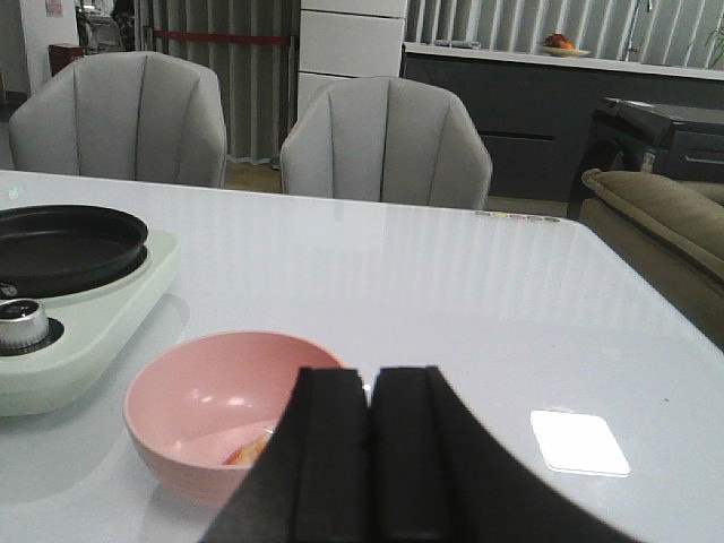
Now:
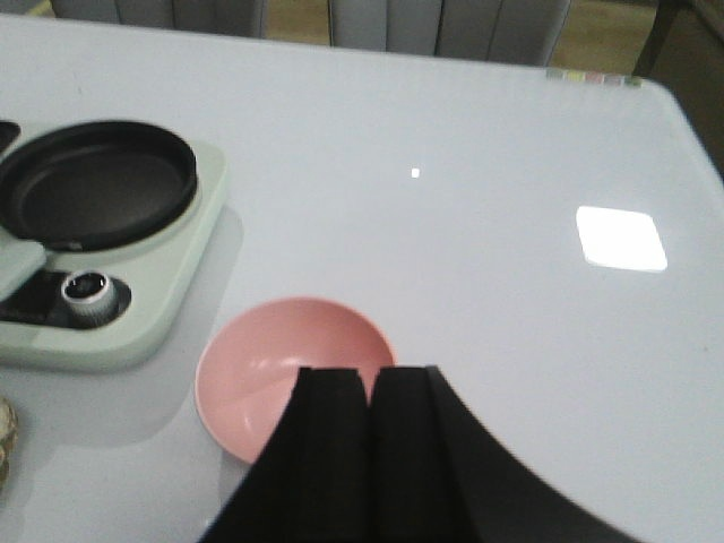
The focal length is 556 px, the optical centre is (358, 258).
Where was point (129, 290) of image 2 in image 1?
[62, 326]
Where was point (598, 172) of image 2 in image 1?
[533, 273]
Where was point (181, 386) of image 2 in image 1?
[106, 440]
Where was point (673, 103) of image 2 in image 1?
[589, 232]
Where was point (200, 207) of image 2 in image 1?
[147, 271]
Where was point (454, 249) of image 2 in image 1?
[405, 324]
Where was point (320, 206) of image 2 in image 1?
[270, 294]
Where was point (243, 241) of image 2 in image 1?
[189, 319]
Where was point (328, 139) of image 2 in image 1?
[278, 249]
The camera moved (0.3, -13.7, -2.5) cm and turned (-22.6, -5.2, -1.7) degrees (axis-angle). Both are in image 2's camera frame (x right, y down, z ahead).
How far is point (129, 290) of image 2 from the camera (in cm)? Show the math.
Same point in image 1: (62, 326)
Lens distortion: small
Corrected for the turn = (62, 326) rotated by (22.6, 5.2, 1.7) degrees = (117, 96)
Shift in y = 96 - 290 = -194 px
Pixels from centre = 96 - 258 = -162 px
Depth = (focal length * move down - pixels from centre * move ahead) / shift = (556 * (-13.7) - (-162) * (-2.5)) / (-194) = (-7617.2 - 405) / (-194) = -8022.2 / (-194) = 41.4 cm
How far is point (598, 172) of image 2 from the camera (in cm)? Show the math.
Same point in image 1: (533, 273)
Lens distortion: small
Corrected for the turn = (533, 273) rotated by (22.6, 5.2, 1.7) degrees = (608, 47)
Shift in y = 47 - 172 = -125 px
Pixels from centre = 47 - 258 = -211 px
Depth = (focal length * move down - pixels from centre * move ahead) / shift = (556 * (-13.7) - (-211) * (-2.5)) / (-125) = (-7617.2 - 527.5) / (-125) = -8144.7 / (-125) = 65.2 cm
